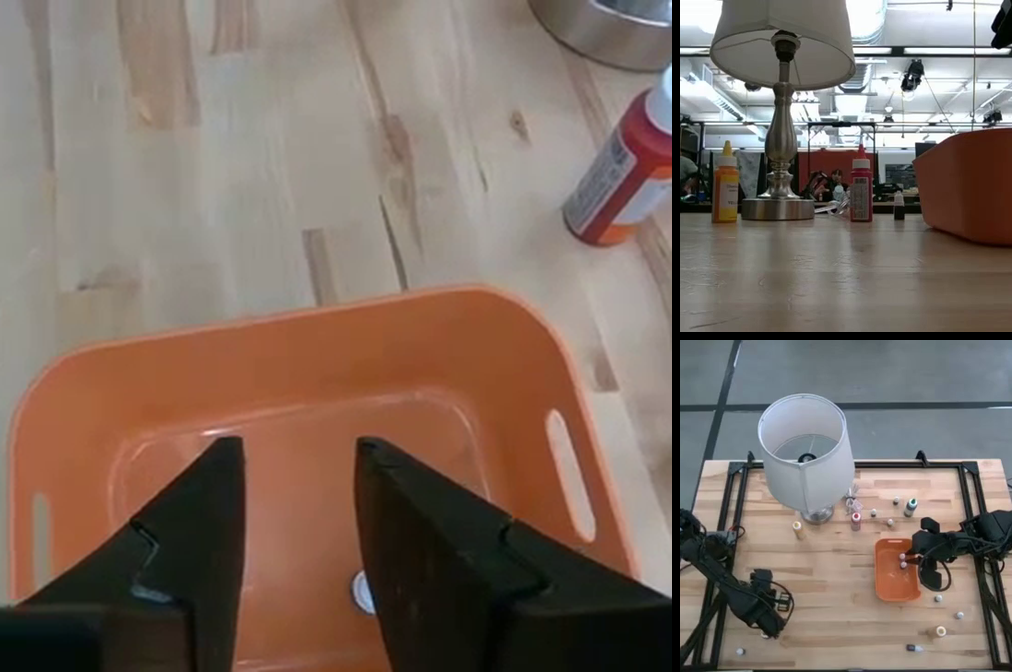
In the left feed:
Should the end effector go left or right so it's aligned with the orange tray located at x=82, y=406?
Left
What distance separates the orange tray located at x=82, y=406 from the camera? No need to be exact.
0.27 meters
